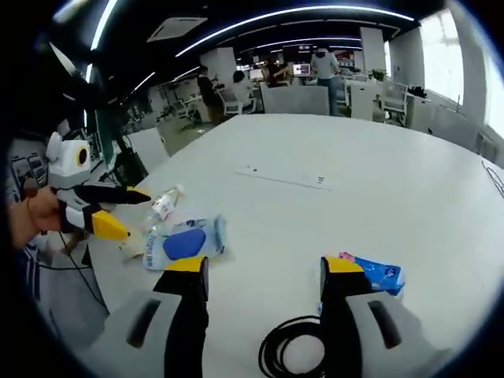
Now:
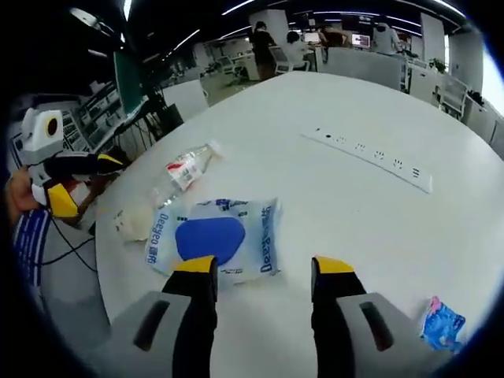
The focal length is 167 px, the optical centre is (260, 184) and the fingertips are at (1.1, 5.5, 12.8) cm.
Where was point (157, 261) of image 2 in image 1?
[154, 264]
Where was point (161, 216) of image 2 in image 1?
[151, 237]
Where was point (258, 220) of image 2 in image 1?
[212, 227]
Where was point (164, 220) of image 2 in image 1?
[153, 239]
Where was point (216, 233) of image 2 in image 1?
[189, 239]
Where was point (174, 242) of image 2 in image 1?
[163, 251]
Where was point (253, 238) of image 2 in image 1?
[211, 237]
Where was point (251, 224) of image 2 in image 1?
[208, 230]
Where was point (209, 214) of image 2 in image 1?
[183, 229]
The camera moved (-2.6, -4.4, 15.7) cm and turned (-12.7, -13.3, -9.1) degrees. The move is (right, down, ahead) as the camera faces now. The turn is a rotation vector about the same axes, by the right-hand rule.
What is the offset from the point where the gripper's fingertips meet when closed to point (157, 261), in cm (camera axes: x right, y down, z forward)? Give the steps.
In image 1: (154, 264)
Lens distortion: significant, but it mostly cancels in the depth
Without the rotation = (154, 264) rotated by (12.7, 13.3, 9.1) degrees = (200, 205)
Parallax in y = 205 - 261 = -56 px
Pixels from centre = 205 - 184 = 21 px
Depth = (focal length * move down - pixels from centre * move ahead) / parallax = (167 * (-4.4) - 21 * 15.7) / (-56) = (-734.8 - 329.7) / (-56) = -1064.5 / (-56) = 19.0 cm
Right of the camera ~ -15.1 cm
Down from the camera ~ 11.3 cm
From the fingertips = (right, down, depth) - fingertips = (-15.1, 11.3, 19.0) - (1.1, 5.5, 12.8) = (-16.2, 5.8, 6.2) cm
Between the fingers? no
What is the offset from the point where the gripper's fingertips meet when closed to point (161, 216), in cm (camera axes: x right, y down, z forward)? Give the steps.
In image 1: (151, 237)
Lens distortion: too large to triangulate
Depth ~ 24.2 cm
Right of the camera ~ -17.0 cm
Down from the camera ~ 5.6 cm
From the fingertips = (right, down, depth) - fingertips = (-17.0, 5.6, 24.2) - (1.1, 5.5, 12.8) = (-18.1, 0.1, 11.4) cm
Between the fingers? no
